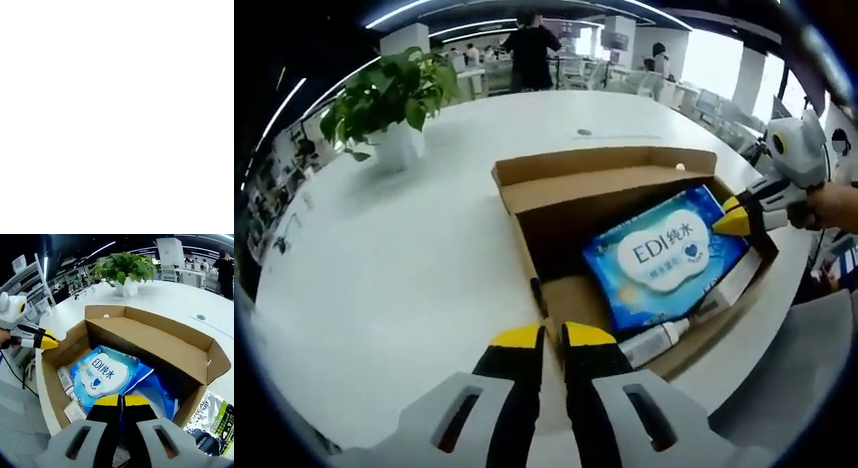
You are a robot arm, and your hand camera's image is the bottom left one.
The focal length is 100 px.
**Which has more distance from the camera: the box at [159, 348] or pixel [72, 329]?**
pixel [72, 329]

**How distant is the box at [159, 348] from pixel [84, 381]? (in cm)**
13.7 cm

**Quick check: how far is pixel [77, 272] from pixel [84, 351]? (in cm)**
680.0 cm

**Is distance camera to pixel [167, 281] smaller than 140 cm? Return a boolean.**
false

**Camera distance of pixel [74, 301]? (in cm)**
92.3 cm

